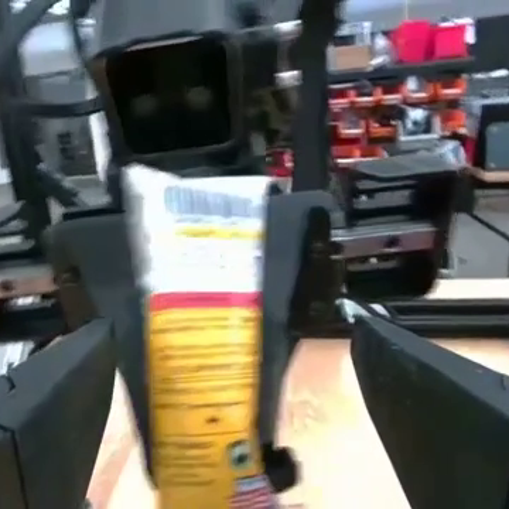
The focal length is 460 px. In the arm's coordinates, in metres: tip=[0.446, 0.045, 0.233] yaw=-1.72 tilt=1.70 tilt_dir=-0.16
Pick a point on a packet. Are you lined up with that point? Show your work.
Packet: pixel (207, 303)
Going straight down, the gripper lands at: (232, 334)
Gap right in the image: about -0.006 m
Gap up in the image: about -0.003 m
Image right, in the arm's axes = (cos(yaw), sin(yaw)) = (cos(-1.72), sin(-1.72)) = (-0.149, -0.989)
Image up, in the arm's axes = (-sin(yaw), cos(yaw)) = (0.989, -0.149)
Move = gap right * image right + gap up * image up = -0.006 * (-0.149, -0.989) + (-0.003) * (0.989, -0.149) = (-0.002, 0.006) m
Goal = tip + move = (0.446, 0.045) + (-0.002, 0.006) = (0.444, 0.051) m
Length of the move = sqrt((-0.002)^2 + 0.006^2) = 0.006 m
Lined up (within 0.02 m)? 0.006 < 0.02, so yes
